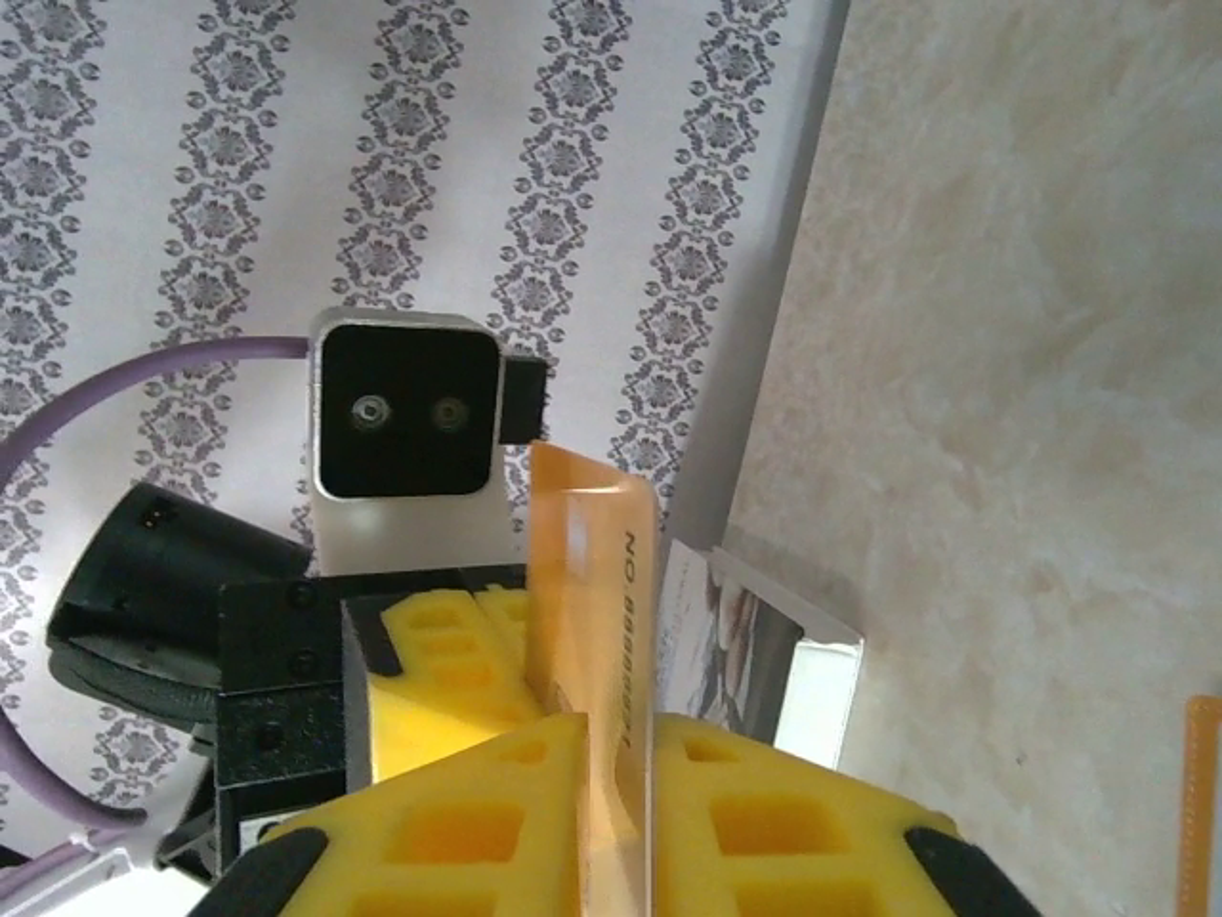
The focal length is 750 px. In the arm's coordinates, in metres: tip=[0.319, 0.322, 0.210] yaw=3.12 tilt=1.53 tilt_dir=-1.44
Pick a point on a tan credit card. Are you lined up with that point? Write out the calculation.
Tan credit card: pixel (592, 511)
Where the gripper would land if it went straight down: (616, 750)
Offset right in the picture ≈ 0.023 m (measured in the arm's xy plane; from this camera angle, the point appears left of the landing spot)
Offset up in the picture ≈ 0.016 m
Picture right, in the arm's axes = (cos(yaw), sin(yaw)) = (cos(3.12), sin(3.12)) = (-1.000, 0.022)
Picture up, in the arm's axes = (-sin(yaw), cos(yaw)) = (-0.022, -1.000)
Move = offset right × picture right + offset up × picture up = 0.023 × (-1.000, 0.022) + 0.016 × (-0.022, -1.000) = (-0.023, -0.015) m
Goal = tip + move = (0.319, 0.322) + (-0.023, -0.015) = (0.296, 0.307) m
Length of the move = √((-0.023)² + (-0.015)²) = 0.027 m
Lined up (within 0.02 m)? 0.027 ≥ 0.02, so no
